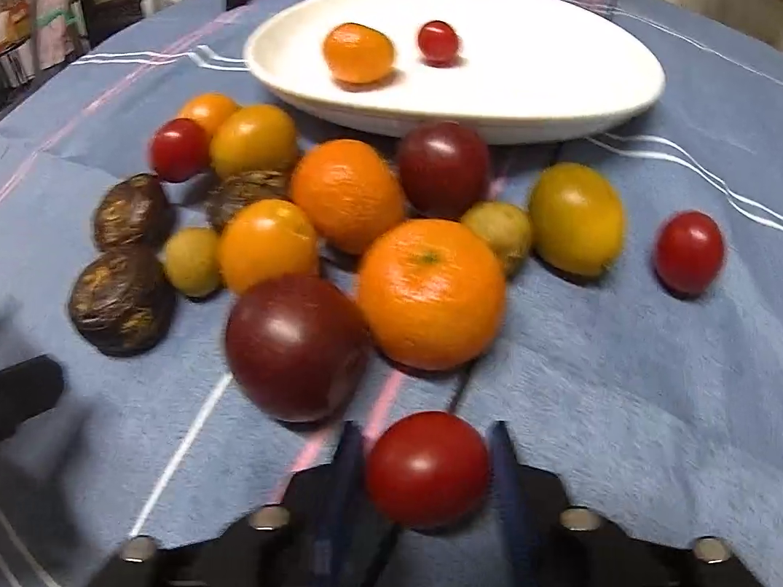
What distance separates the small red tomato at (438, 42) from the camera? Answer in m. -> 0.237m
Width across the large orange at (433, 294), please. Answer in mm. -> 43mm
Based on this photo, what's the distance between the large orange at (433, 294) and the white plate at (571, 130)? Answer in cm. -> 11.6cm
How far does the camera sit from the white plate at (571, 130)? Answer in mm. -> 179mm
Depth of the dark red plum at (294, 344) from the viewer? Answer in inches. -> 4.2in
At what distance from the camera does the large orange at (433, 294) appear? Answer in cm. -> 12.0cm
